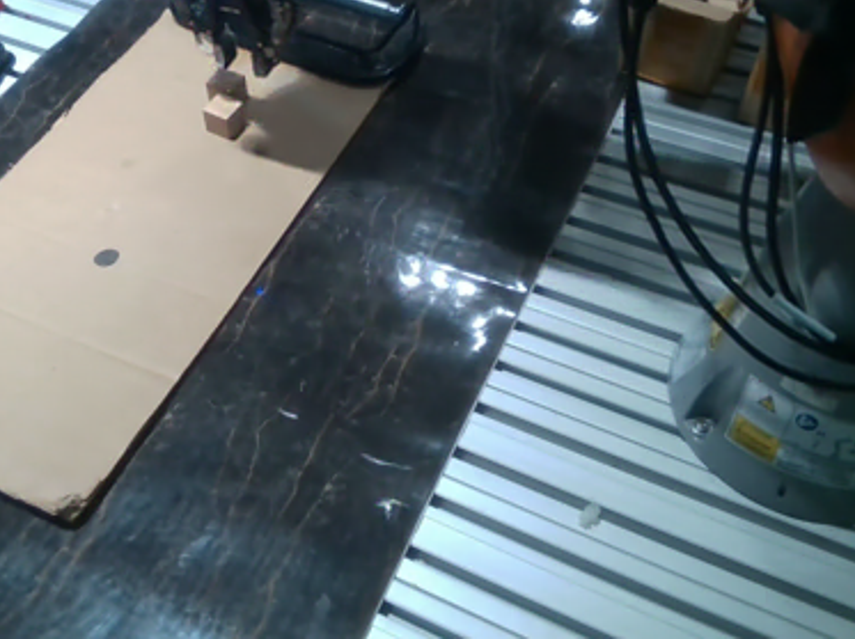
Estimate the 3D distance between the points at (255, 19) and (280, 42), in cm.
3.1
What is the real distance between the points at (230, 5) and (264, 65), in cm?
6.8
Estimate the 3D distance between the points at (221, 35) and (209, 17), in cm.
3.1
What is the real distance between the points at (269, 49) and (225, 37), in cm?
5.4
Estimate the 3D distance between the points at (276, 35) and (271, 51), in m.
0.029
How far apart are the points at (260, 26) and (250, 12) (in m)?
0.019
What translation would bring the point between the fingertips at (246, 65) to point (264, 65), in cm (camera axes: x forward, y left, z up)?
-2.5, -2.0, -0.4
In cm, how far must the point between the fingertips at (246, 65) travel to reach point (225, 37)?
3.3
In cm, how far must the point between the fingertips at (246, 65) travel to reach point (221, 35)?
4.0
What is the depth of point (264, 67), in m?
1.007
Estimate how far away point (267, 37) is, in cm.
98.0
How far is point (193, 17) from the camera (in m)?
0.997
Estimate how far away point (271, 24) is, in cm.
98.9
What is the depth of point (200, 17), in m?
1.001
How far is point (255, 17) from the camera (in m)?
0.962
